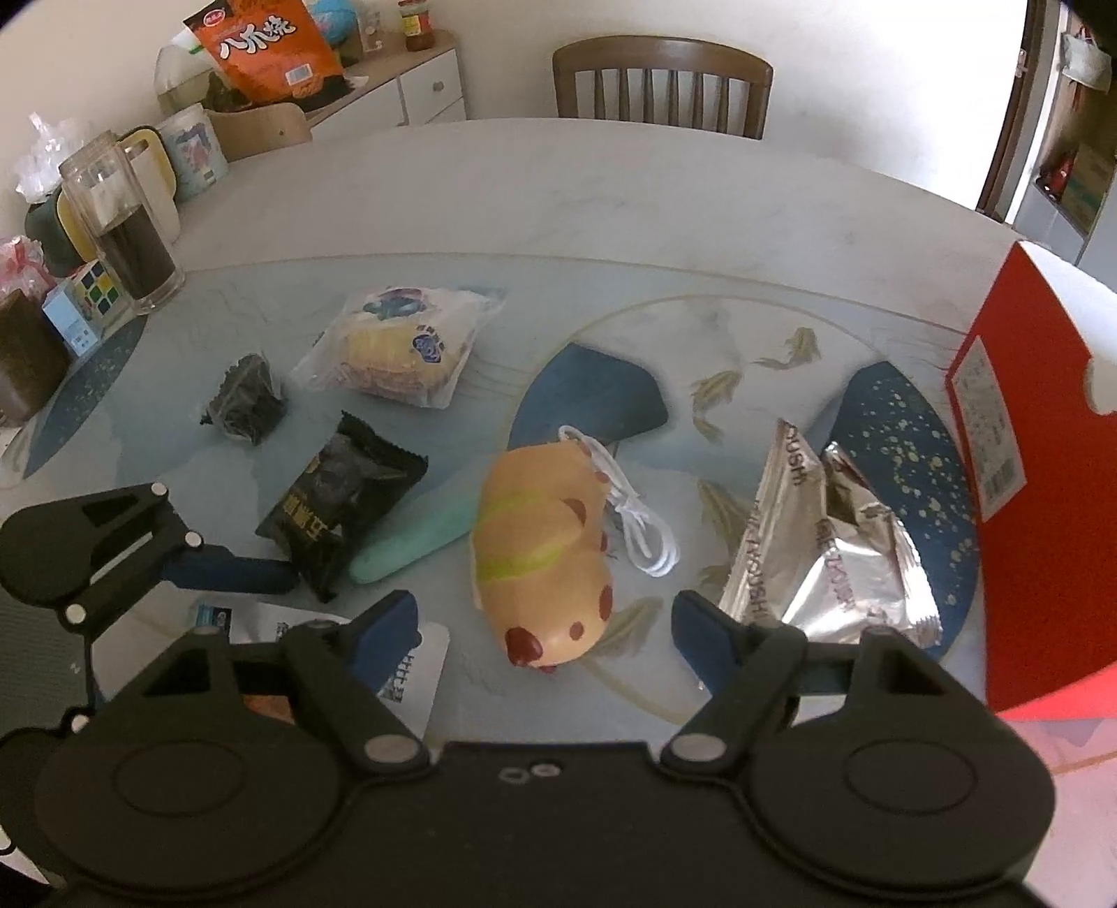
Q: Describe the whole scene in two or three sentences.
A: A round, pale table with a blue and white leaf pattern holds several small packets, a tan rounded object with reddish spots, and a red box on the right. Cups, a glass bottle and other household items stand along the left side. Behind the table are a wooden chair, a white cabinet with an orange bag near it, and a plain light wall.
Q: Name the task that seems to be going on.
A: Picking up items from a table
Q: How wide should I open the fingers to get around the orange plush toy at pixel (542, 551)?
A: 4.6 cm
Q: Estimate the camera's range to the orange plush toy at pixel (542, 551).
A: 16.4 cm
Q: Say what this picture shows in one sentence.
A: A black gripper reaches over a round table scattered with wrapped snacks, a tan toy-like object with a white cord, a silver foil packet and a red box.
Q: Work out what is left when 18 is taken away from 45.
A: Taking 18 away from 45 leaves 27.
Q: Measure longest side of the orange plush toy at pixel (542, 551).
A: 7.8 cm
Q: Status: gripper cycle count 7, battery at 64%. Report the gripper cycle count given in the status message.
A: 7 cycles
